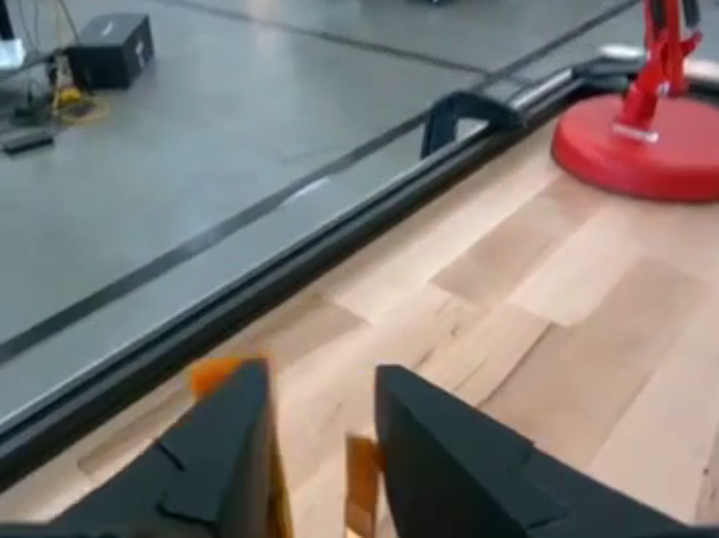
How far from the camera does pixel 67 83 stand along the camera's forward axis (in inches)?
113.62

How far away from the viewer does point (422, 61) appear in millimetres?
3248

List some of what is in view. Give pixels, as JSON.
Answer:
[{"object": "orange-tipped paintbrush", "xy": [357, 498]}]

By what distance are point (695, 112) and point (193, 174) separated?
6.393 ft

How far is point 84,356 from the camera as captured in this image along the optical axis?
5.026ft

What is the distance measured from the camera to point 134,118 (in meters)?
2.69

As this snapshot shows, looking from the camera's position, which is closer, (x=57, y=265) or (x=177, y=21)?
(x=57, y=265)

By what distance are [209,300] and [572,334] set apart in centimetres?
20.3

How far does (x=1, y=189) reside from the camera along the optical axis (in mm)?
2198

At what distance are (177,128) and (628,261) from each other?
2434 millimetres

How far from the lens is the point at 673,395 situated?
0.35 m

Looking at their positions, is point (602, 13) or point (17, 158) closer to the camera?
point (17, 158)

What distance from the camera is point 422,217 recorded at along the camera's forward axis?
1.571 feet

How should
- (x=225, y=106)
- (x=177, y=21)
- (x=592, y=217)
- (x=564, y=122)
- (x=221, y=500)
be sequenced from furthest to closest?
(x=177, y=21) → (x=225, y=106) → (x=564, y=122) → (x=592, y=217) → (x=221, y=500)

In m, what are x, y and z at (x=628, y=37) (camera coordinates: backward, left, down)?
(-3.517, -1.330, -1.164)

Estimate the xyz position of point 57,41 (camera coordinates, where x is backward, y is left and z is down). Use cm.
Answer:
(-318.3, 154.8, -117.5)

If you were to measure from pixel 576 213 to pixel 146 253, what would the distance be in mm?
1619

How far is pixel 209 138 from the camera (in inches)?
100.47
